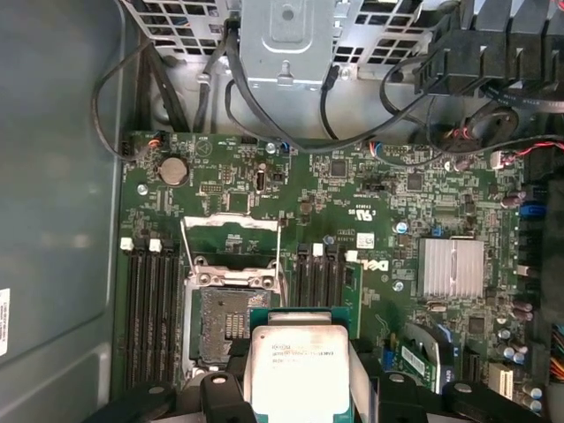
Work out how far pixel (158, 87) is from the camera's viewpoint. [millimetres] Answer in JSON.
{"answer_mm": 271}
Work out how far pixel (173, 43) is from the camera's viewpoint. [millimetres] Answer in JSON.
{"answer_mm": 256}
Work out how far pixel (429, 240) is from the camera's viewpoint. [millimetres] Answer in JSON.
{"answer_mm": 254}
